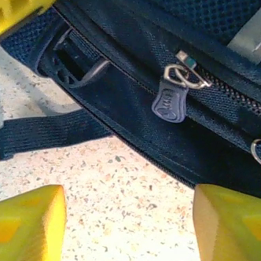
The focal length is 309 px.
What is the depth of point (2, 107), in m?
0.257
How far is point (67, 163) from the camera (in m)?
0.227
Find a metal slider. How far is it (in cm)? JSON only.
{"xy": [188, 61], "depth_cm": 10.0}
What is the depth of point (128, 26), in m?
0.117
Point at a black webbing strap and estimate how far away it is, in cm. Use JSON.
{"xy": [52, 131], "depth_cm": 23.3}
